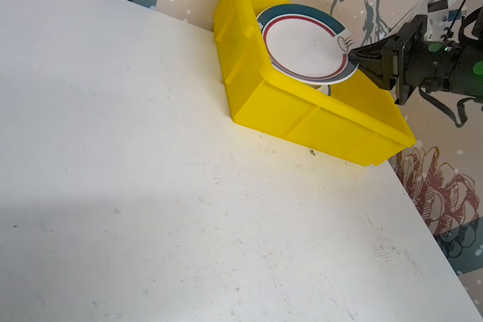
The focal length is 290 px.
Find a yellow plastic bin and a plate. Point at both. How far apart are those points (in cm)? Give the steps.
Yellow plastic bin: pixel (351, 124), depth ≈ 45.9 cm
Plate: pixel (307, 40), depth ≈ 49.3 cm
Difference in the image plane ≈ 15.2 cm
Depth difference = 49.3 − 45.9 = 3.4 cm
Straight-line distance = √(difference in the image plane² + depth difference²) = √(15.2² + 3.4²) = 15.6 cm
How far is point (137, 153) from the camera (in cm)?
30.3
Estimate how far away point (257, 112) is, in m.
0.405
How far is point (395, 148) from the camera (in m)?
0.539
